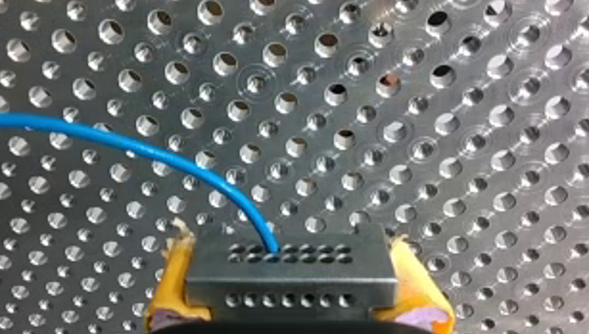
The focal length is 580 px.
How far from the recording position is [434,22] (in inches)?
8.29

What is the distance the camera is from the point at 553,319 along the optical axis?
274mm

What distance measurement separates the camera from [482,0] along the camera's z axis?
20.4 cm

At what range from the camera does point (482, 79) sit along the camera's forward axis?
218mm

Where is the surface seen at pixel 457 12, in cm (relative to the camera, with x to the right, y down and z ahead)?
(5.7, -5.4, 20.7)

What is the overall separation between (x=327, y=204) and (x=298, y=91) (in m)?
0.054

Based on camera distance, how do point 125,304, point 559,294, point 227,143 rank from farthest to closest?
point 125,304, point 559,294, point 227,143

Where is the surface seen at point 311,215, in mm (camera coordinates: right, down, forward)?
(8, 22, 256)

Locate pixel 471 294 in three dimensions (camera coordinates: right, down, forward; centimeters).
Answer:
(8.2, 6.0, 27.1)

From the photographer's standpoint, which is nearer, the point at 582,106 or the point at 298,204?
the point at 582,106

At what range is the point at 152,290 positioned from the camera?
0.954ft

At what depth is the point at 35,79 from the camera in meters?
0.234

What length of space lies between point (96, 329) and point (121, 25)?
17.3 centimetres

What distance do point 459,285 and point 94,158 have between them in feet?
0.576

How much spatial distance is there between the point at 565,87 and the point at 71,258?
23.1 cm

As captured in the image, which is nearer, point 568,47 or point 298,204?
point 568,47

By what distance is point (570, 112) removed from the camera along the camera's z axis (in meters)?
0.222

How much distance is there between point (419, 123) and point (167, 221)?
124mm

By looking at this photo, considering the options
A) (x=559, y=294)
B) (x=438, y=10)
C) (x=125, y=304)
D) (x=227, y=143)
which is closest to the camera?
(x=438, y=10)

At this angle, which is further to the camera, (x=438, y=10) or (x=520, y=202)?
(x=520, y=202)

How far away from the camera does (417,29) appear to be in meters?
0.211

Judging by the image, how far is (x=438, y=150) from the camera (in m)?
0.234

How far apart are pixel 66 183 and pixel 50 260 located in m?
0.049
